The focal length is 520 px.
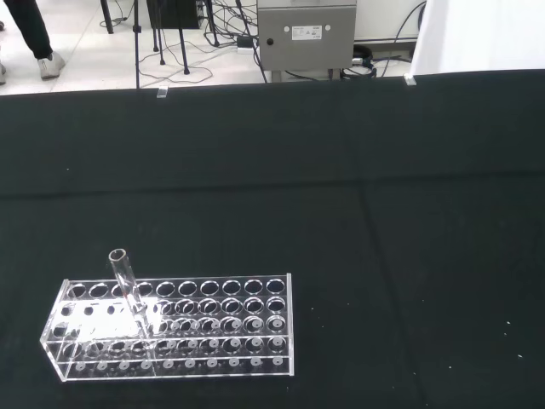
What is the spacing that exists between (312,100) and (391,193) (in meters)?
0.310

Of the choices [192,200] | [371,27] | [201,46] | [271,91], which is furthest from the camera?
[201,46]

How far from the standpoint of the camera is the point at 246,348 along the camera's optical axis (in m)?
0.574

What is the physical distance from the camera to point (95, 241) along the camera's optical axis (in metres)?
0.724

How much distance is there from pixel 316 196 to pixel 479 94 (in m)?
0.449

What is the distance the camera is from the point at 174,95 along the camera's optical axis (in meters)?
1.038

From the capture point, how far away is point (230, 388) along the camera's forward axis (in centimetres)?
54.9

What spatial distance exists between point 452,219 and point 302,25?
5.412 ft

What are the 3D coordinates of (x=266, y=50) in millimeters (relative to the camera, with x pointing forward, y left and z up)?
(2248, 39, 669)

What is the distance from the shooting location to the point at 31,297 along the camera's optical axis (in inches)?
25.57

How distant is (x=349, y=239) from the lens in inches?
28.16

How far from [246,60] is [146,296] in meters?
2.385

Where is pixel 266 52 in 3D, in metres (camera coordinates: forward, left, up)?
(2.254, 0.039, 0.664)

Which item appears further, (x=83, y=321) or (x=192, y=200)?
(x=192, y=200)

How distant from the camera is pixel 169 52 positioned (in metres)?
2.864

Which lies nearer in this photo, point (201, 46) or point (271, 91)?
point (271, 91)

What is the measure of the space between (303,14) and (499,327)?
1823 millimetres

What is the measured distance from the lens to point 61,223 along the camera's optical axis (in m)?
0.754

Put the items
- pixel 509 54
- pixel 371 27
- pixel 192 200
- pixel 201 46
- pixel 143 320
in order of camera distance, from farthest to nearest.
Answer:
pixel 201 46
pixel 371 27
pixel 509 54
pixel 192 200
pixel 143 320

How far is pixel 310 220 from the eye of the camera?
746mm

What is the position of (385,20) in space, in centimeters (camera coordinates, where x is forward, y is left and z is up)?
(255.5, -53.7, 90.7)

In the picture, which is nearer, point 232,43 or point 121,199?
point 121,199

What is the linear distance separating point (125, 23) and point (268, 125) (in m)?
2.615
